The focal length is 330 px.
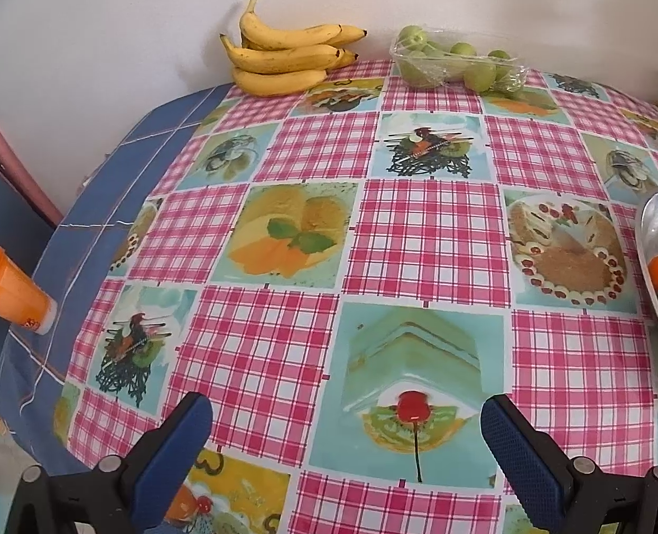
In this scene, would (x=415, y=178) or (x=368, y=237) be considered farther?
(x=415, y=178)

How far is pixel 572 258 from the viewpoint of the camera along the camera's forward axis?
20.7cm

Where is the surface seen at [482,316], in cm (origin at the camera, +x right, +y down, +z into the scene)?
(10.5, 3.2, 20.2)

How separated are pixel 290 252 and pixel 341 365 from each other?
109 millimetres

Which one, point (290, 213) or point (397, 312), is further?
point (290, 213)

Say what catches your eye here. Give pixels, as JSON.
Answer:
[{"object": "orange cup", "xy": [8, 291]}]

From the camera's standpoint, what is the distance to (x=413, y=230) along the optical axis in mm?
255

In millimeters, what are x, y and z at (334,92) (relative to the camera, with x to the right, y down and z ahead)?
(6, -256, 426)

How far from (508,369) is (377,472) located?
4.13 inches

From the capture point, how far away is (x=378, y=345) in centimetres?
20.8

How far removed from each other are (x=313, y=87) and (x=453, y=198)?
0.315 meters

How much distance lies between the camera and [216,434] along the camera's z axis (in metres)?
0.195

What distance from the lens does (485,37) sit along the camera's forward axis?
0.375m

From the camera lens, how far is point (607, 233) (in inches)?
8.21

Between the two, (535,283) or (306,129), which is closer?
(535,283)

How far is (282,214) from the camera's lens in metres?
0.299

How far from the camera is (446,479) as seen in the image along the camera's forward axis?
0.488 ft

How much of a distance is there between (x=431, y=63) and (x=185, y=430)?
0.430 metres
